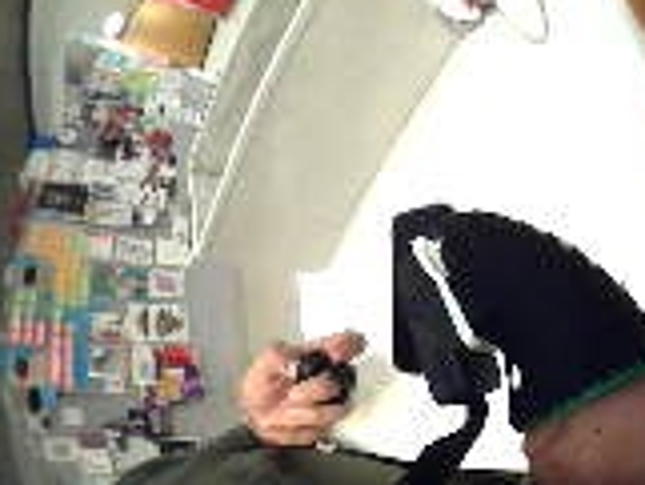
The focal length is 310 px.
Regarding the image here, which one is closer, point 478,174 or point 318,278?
point 478,174

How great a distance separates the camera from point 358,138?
301mm

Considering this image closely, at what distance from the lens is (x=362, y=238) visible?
0.353 m

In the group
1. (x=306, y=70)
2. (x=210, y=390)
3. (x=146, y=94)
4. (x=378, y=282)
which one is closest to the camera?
(x=306, y=70)

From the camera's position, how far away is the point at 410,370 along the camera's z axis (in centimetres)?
27.5

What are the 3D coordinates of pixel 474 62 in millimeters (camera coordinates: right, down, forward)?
(141, -177, 251)

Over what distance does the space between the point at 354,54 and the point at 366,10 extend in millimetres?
39

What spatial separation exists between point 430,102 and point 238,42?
276 millimetres

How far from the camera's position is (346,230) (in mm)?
374

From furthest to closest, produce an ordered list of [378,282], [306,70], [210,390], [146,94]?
1. [146,94]
2. [210,390]
3. [378,282]
4. [306,70]

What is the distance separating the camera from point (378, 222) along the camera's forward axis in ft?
1.102

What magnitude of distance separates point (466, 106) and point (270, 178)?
7.76 inches

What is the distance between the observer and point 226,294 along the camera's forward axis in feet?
8.423

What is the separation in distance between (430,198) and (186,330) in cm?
234.6

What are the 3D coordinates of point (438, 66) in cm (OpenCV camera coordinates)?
(11.3, -18.3, 27.6)

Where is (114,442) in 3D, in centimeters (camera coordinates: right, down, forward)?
(-135.1, 122.8, 153.4)

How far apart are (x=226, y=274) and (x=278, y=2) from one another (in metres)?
2.498

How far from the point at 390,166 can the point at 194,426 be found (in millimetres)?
2277

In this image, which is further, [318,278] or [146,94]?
[146,94]

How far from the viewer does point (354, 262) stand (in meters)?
0.360

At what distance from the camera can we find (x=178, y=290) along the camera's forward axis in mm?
2333

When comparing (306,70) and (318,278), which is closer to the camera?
(306,70)

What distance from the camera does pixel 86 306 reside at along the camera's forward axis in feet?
6.121
